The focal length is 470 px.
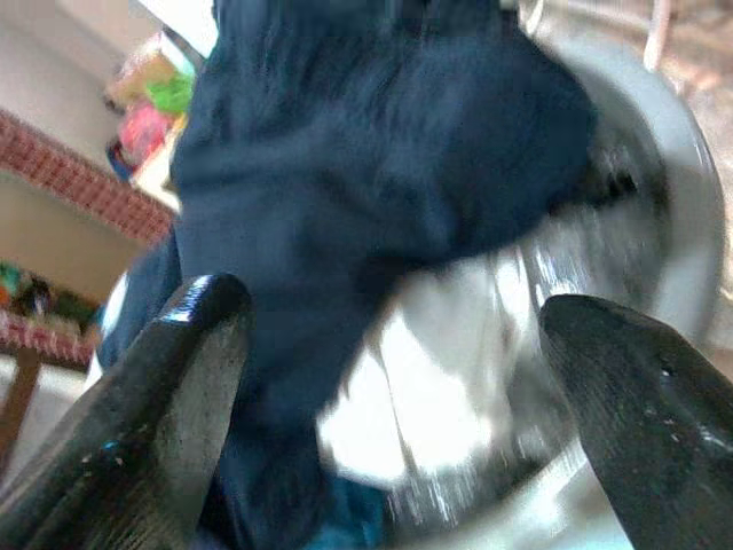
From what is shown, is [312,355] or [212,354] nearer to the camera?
[212,354]

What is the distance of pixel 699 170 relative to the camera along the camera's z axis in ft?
0.536

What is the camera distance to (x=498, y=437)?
0.582ft

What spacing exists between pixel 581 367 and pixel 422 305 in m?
0.092

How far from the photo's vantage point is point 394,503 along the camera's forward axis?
18.8 centimetres

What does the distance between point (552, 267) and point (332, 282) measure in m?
0.094

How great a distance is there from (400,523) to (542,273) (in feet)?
0.393

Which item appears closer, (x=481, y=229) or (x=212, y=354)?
(x=212, y=354)

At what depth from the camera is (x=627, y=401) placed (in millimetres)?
70

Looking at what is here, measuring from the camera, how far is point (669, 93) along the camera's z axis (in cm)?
18.7

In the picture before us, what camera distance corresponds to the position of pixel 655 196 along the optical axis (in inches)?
7.17

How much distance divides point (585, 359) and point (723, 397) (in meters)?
0.024

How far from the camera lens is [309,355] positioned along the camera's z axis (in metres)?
0.168

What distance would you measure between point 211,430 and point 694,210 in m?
0.168

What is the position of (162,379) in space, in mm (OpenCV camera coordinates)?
(-29, 15, 63)

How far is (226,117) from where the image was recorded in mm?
193

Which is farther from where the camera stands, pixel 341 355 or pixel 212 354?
pixel 341 355

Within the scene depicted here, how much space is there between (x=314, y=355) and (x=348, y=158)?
0.073 meters

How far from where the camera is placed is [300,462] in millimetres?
170

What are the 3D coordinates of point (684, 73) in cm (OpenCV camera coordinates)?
(63.8, -40.9, 91.2)

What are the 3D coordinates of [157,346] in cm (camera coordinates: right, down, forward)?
(-3.2, 1.1, 6.8)
